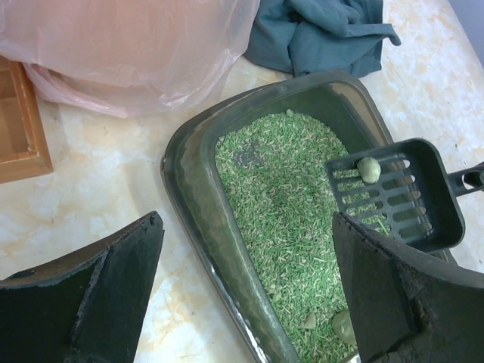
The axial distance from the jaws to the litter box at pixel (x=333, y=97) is twenty-two centimetres.
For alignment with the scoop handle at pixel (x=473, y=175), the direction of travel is right.
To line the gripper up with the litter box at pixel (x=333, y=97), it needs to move ten centimetres right.
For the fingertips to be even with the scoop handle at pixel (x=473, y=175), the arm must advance ten centimetres.
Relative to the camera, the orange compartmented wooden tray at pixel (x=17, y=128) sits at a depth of twenty-nine centimetres.
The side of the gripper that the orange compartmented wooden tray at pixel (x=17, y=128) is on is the left.
